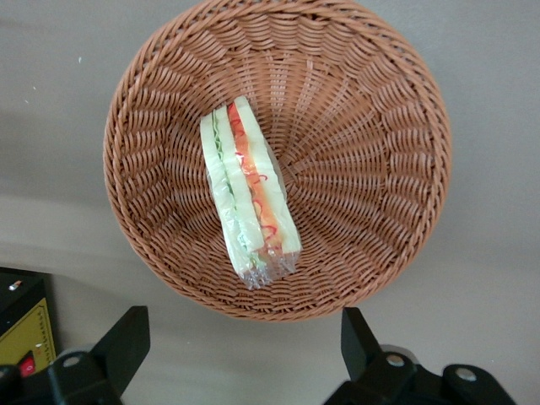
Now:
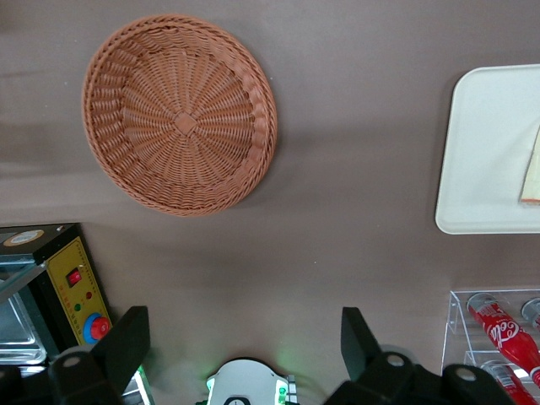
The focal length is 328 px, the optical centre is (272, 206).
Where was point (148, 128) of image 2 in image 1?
hidden
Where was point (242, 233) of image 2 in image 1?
[303, 338]
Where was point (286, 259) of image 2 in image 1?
hidden
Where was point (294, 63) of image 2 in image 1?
[477, 126]
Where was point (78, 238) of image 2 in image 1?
[44, 301]
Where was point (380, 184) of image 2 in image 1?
[525, 316]
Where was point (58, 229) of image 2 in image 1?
[14, 286]
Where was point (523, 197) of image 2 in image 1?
out of view
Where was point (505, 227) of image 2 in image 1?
out of view
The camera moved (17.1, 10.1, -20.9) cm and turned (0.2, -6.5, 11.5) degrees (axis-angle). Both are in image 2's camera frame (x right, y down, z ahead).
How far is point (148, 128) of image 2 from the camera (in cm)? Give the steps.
In image 1: hidden, so can't triangulate
Depth: about 53.4 cm
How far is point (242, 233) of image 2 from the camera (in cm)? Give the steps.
In image 1: (303, 338)
Lens distortion: small
Corrected for the turn = (303, 338) rotated by (-0.2, 6.5, -11.5) degrees = (368, 329)
Disparity in x = 368 - 242 = 126 px
Pixels from centre = 368 - 272 = 96 px
Depth = (focal length * move right - pixels from centre * move ahead) / disparity = (328 * 17.1 - 96 * (-20.9)) / 126 = (5608.8 - (-2006.4)) / 126 = 7615.2 / 126 = 60.4 cm
